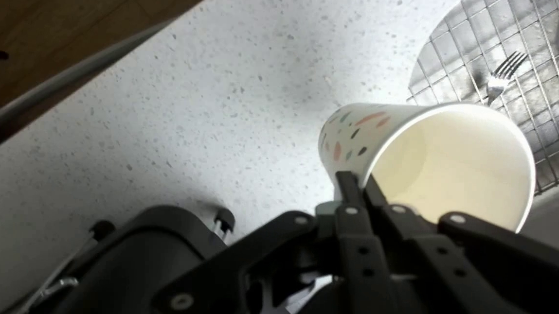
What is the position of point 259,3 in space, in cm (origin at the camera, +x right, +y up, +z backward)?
(-1.5, 11.1, -25.9)

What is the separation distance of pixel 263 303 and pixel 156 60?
223 mm

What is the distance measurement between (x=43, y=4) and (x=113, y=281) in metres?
1.215

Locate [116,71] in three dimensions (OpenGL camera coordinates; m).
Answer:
(-0.124, 0.065, -0.275)

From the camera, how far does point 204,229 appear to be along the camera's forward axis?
25.2cm

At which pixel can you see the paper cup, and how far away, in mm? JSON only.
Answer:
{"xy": [428, 163], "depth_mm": 228}

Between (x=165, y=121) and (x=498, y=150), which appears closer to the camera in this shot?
(x=498, y=150)

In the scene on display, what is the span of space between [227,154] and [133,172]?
0.269 ft

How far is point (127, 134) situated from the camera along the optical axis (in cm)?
29.4

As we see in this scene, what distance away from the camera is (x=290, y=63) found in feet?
0.900

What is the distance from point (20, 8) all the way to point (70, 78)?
3.284 ft

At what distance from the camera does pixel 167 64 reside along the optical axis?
27.4 centimetres

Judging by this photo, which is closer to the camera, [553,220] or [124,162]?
[124,162]

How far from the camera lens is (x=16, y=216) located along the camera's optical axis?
0.320 m

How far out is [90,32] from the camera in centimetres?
111.3

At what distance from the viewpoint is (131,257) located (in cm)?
20.3

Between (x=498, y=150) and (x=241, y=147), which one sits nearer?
(x=498, y=150)

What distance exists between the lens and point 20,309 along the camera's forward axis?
0.233 m
